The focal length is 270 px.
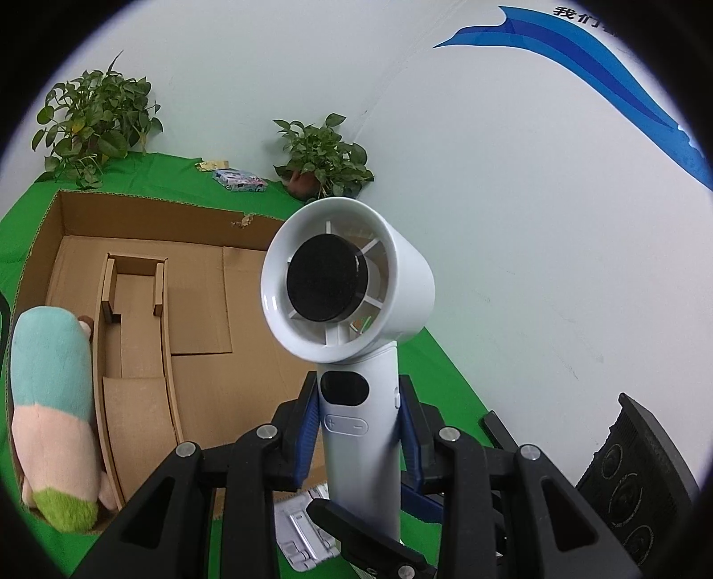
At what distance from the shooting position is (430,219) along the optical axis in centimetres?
83.6

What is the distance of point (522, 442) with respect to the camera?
57.2cm

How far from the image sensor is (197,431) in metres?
0.240

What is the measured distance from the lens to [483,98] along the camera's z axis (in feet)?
2.117

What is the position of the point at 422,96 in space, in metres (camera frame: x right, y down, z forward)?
(0.257, -0.846, 0.833)

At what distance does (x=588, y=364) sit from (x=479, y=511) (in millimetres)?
676

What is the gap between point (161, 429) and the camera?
0.605 ft

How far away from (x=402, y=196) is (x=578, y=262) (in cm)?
64.0

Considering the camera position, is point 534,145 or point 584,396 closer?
point 584,396

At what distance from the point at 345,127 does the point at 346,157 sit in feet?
0.798

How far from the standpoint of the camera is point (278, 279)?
10.2 centimetres

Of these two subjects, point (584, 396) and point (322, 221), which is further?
point (584, 396)

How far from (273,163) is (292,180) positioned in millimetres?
144

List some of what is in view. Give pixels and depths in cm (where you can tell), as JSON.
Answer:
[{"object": "silver folding stand", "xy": [299, 535], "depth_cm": 21.9}, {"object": "small inner cardboard insert", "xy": [134, 330], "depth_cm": 21.5}, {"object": "small colourful packet", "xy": [239, 181], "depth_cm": 83.0}, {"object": "open cardboard box", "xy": [147, 285], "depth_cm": 24.4}, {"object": "pastel plush toy", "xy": [54, 414]}, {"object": "white handheld fan", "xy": [352, 285], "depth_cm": 8.5}]

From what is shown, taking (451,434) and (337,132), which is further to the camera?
(337,132)

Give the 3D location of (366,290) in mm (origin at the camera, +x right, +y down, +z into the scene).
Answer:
(3, -6, 89)

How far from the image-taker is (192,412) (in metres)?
0.247

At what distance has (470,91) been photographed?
675 millimetres
